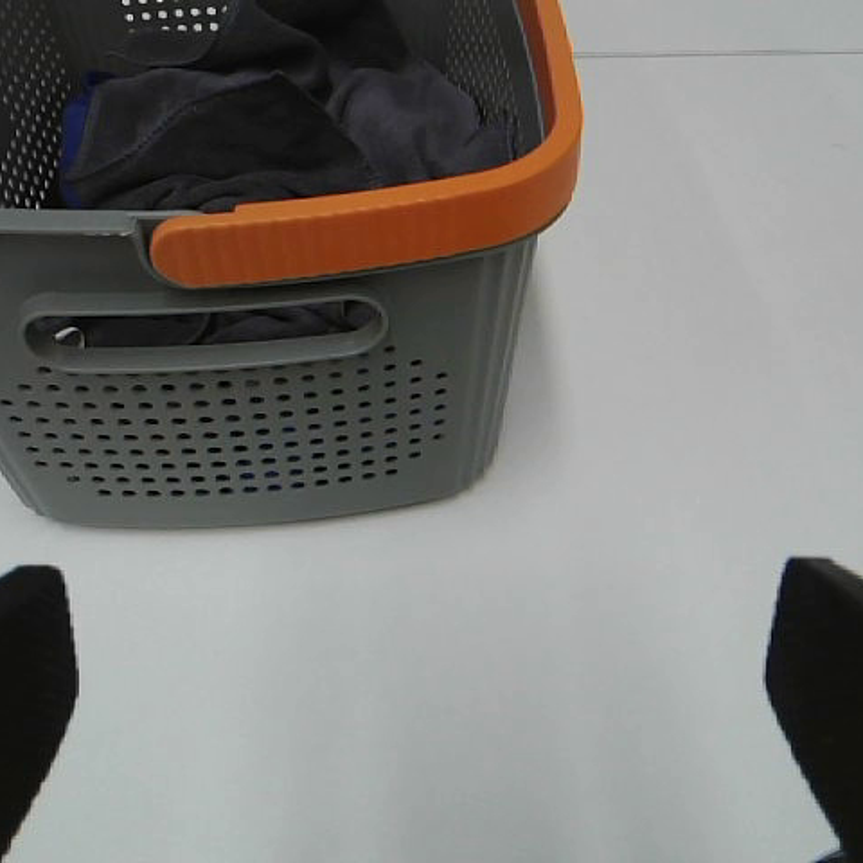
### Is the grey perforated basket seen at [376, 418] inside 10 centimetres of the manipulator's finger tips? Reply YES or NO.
NO

